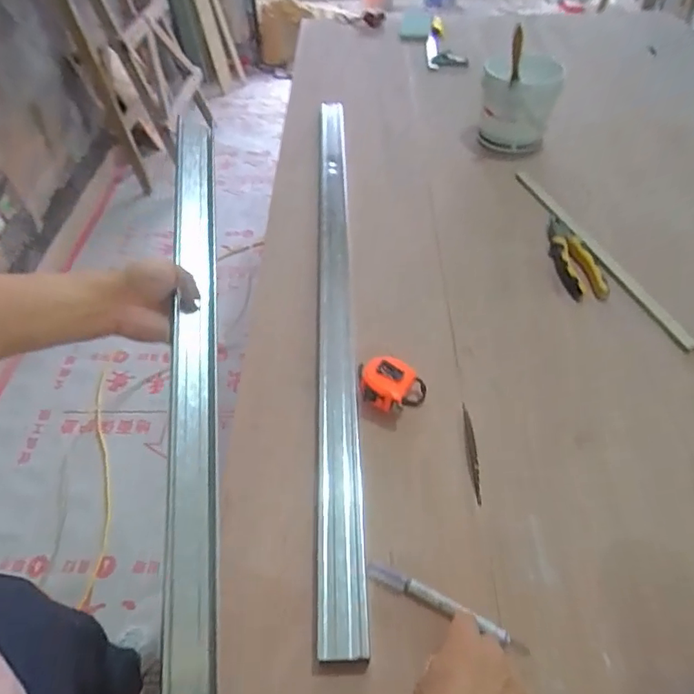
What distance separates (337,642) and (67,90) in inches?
88.09

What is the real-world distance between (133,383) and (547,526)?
1383 millimetres

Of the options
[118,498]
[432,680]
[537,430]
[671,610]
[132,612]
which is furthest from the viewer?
[118,498]

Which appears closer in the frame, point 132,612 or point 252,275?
point 132,612

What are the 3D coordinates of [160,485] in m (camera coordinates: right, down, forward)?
(-0.514, 0.382, 1.375)

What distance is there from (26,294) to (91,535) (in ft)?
3.630

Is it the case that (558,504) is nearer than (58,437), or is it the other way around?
(558,504)

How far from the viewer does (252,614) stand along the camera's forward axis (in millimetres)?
487

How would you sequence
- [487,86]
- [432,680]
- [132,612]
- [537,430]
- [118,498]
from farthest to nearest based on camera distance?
[118,498], [132,612], [487,86], [537,430], [432,680]

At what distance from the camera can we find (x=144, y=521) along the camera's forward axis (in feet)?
4.294

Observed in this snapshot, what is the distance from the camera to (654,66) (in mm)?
1445

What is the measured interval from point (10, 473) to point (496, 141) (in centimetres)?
152.5

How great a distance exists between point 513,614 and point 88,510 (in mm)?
1224

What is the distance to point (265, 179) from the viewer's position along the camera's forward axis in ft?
7.434

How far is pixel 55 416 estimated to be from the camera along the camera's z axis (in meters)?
1.496

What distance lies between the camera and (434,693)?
1.266 feet

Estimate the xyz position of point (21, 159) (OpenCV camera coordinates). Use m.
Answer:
(-1.101, -0.634, 1.681)

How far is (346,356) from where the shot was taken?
677 millimetres

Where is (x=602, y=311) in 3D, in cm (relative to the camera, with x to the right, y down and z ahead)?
(38.5, -5.3, 75.7)

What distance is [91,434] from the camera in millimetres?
1471

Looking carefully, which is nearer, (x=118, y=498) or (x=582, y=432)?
(x=582, y=432)

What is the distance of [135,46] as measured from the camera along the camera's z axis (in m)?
1.830

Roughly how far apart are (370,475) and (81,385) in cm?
132.4
